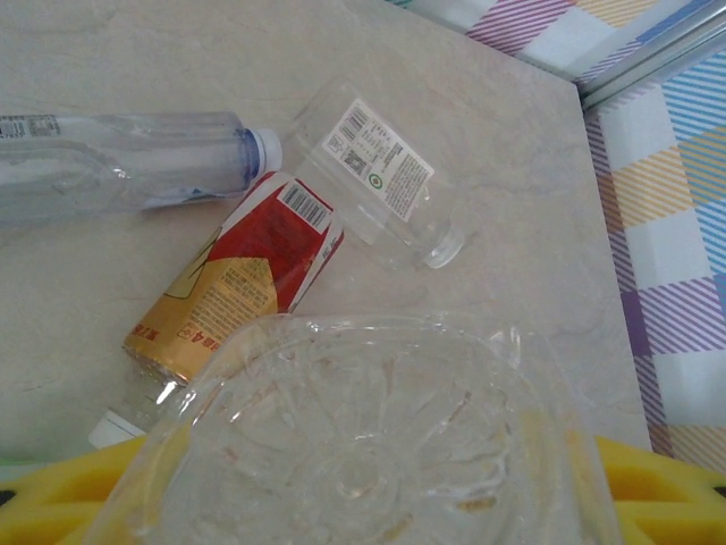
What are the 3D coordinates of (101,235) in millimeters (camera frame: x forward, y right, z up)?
(273, -157, 24)

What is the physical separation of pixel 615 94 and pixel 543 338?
40.7 centimetres

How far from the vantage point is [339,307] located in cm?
34.6

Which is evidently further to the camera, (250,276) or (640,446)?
(640,446)

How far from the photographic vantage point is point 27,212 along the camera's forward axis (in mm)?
237

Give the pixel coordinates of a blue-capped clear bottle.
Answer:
(114, 159)

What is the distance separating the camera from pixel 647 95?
60.7 cm

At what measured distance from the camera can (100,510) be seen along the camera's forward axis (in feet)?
0.189

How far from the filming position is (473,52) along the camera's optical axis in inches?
20.28

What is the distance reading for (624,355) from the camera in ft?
1.729

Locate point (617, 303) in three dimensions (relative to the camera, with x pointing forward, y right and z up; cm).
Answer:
(54.6, 32.3, -3.7)

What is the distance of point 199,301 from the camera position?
0.764ft

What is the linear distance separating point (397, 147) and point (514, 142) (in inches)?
9.15

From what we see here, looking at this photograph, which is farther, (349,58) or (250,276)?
(349,58)

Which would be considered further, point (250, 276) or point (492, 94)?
point (492, 94)

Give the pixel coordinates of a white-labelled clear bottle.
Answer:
(386, 170)

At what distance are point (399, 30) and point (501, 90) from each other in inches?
5.85

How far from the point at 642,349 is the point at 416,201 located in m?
0.451

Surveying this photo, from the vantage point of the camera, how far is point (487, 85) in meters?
0.513
